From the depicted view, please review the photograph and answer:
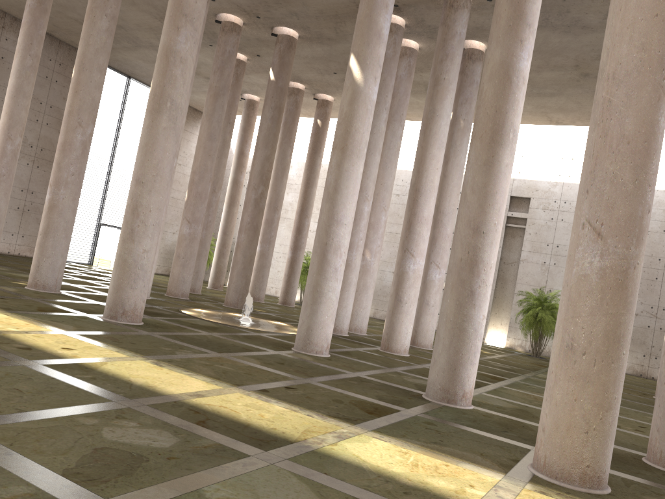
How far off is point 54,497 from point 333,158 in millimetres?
10106

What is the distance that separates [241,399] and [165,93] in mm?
7520

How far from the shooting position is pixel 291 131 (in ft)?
89.6

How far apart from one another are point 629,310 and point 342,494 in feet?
12.5

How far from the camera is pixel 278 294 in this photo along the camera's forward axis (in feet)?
112

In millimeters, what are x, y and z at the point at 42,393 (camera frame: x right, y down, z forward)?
(-3014, 1495, 5986)

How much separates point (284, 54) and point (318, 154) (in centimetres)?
743

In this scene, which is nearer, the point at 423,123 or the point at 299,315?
the point at 423,123

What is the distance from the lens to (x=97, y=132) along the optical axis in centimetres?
3037

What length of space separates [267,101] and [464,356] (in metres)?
14.5

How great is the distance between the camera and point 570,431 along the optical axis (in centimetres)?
626

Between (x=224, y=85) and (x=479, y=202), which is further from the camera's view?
(x=224, y=85)

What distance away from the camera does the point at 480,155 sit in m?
9.94

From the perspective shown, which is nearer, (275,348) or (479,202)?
(479,202)

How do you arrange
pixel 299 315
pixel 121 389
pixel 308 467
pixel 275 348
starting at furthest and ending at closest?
pixel 299 315, pixel 275 348, pixel 121 389, pixel 308 467

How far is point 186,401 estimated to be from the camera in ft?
22.2

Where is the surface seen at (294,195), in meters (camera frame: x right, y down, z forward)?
(-2.28, -3.22, 34.59)

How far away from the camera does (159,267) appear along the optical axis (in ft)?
115

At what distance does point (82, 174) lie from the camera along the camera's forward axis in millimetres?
15352

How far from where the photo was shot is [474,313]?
9721 mm

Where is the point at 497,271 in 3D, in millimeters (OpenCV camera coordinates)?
(8162, 1074, 28441)

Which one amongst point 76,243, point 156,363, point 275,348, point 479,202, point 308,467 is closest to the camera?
point 308,467

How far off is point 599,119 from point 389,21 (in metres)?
7.80
